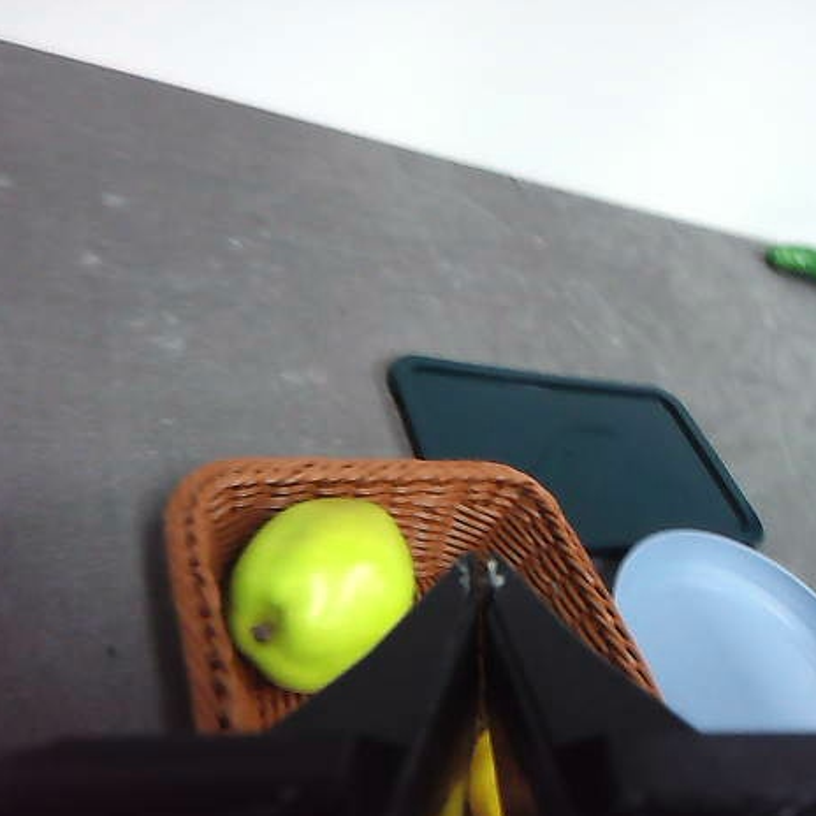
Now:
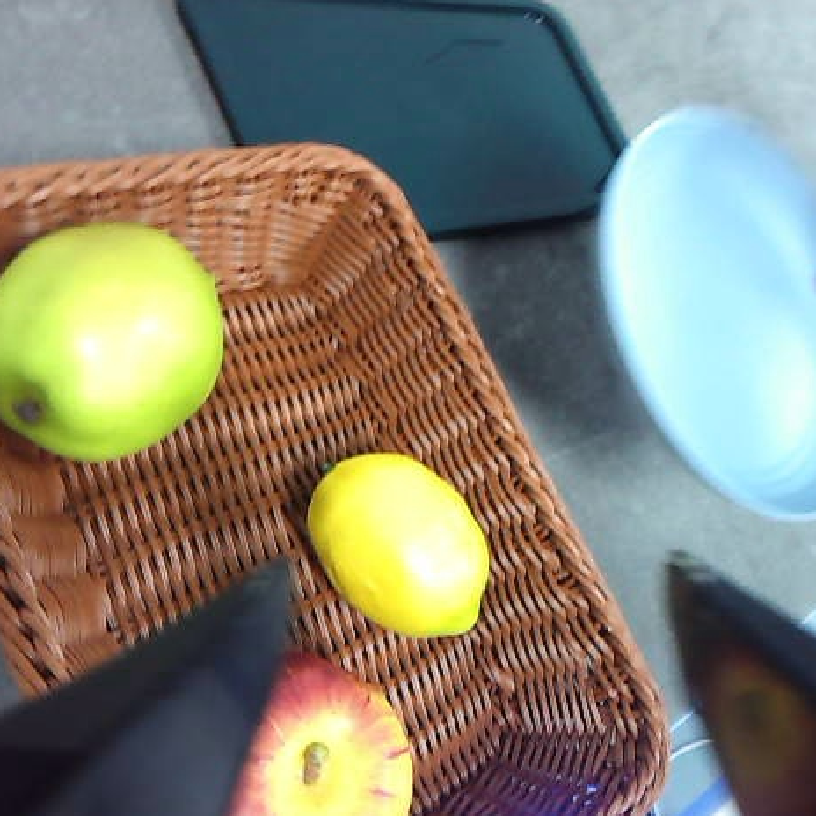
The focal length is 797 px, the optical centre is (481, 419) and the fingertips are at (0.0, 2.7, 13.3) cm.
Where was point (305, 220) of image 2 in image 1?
[477, 520]
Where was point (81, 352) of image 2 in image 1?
[312, 583]
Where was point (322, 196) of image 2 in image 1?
[492, 500]
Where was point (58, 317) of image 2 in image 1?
[301, 556]
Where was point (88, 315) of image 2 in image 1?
[321, 557]
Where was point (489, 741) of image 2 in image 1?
out of view
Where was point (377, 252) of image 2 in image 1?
[534, 549]
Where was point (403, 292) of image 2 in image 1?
[556, 583]
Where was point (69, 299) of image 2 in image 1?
[310, 544]
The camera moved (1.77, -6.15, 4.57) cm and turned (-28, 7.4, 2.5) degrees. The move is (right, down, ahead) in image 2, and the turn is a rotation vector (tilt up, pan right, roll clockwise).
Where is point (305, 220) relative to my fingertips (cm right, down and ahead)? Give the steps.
Match in image 1: (477, 520)
Lens distortion: small
Corrected for the turn = (477, 520) rotated by (28, -7.4, -2.5) degrees = (363, 118)
Parallax in y = 118 - 220 = -102 px
Pixels from centre = 118 - 419 = -301 px
Depth = (focal length × move down - pixels from centre × move ahead) / parallax = (797 × (-6.15) - (-301) × 4.57) / (-102) = (-4901.55 - (-1375.57)) / (-102) = -3525.98 / (-102) = 34.6 cm
Right of the camera = (x - centre x) × depth / focal length = (305 - 481) × 34.6 / 797 = -7.6 cm
Down from the camera = (y - centre y) × depth / focal length = (220 - 419) × 34.6 / 797 = -8.6 cm
Offset = (right, down, depth) - fingertips = (-7.6, -8.6, 34.6) - (0.0, 2.7, 13.3) = (-7.6, -11.3, 21.3) cm
Between the fingers? no
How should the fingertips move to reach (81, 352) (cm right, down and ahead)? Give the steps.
Match in image 1: (312, 583)
Lens distortion: small
Corrected for the turn = (312, 583) rotated by (28, -7.4, -2.5) degrees = (193, 193)
Parallax in y = 193 - 352 = -159 px
Pixels from centre = 193 - 419 = -226 px
Depth = (focal length × move down - pixels from centre × move ahead) / parallax = (797 × (-6.15) - (-226) × 4.57) / (-159) = (-4901.55 - (-1032.82)) / (-159) = -3868.73 / (-159) = 24.3 cm
Right of the camera = (x - centre x) × depth / focal length = (81 - 481) × 24.3 / 797 = -12.2 cm
Down from the camera = (y - centre y) × depth / focal length = (352 - 419) × 24.3 / 797 = -2.0 cm
Offset = (right, down, depth) - fingertips = (-12.2, -2.0, 24.3) - (0.0, 2.7, 13.3) = (-12.2, -4.7, 11.0) cm
Between the fingers? no
